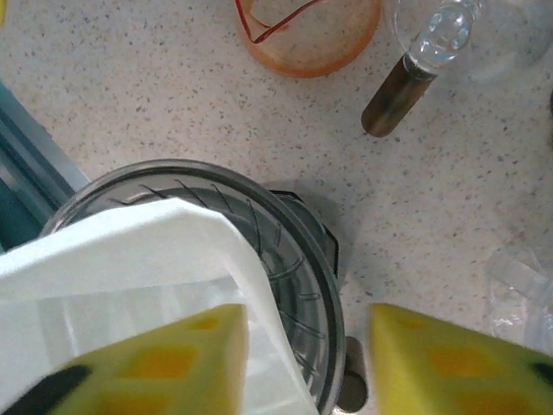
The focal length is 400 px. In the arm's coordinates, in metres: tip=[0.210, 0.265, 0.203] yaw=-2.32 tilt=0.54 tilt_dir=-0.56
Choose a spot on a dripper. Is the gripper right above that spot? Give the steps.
Dripper: pixel (299, 233)
Spot straight below the gripper: (315, 298)
Offset right in the image: about -0.004 m
Offset up in the image: about 0.019 m
Image right, in the arm's axes = (cos(yaw), sin(yaw)) = (cos(-2.32), sin(-2.32)) = (-0.681, -0.732)
Image up, in the arm's axes = (-sin(yaw), cos(yaw)) = (0.732, -0.681)
Move = offset right * image right + offset up * image up = -0.004 * (-0.681, -0.732) + 0.019 * (0.732, -0.681) = (0.017, -0.010) m
New position = tip + move = (0.210, 0.265) + (0.017, -0.010) = (0.227, 0.255) m
Length of the move = sqrt(0.017^2 + (-0.010)^2) = 0.01972 m
Lined up (within 0.02 m)? 0.01972 < 0.02, so yes
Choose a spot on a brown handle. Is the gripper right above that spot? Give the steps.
Brown handle: pixel (396, 100)
Spot straight below the gripper: (315, 298)
Offset right in the image: about 0.037 m
Offset up in the image: about 0.084 m
Image right, in the arm's axes = (cos(yaw), sin(yaw)) = (cos(-2.32), sin(-2.32)) = (-0.681, -0.732)
Image up, in the arm's axes = (-sin(yaw), cos(yaw)) = (0.732, -0.681)
Move = offset right * image right + offset up * image up = 0.037 * (-0.681, -0.732) + 0.084 * (0.732, -0.681) = (0.036, -0.084) m
New position = tip + move = (0.210, 0.265) + (0.036, -0.084) = (0.246, 0.181) m
Length of the move = sqrt(0.036^2 + (-0.084)^2) = 0.091 m
Lined up (within 0.02 m)? 0.091 >= 0.02, so no
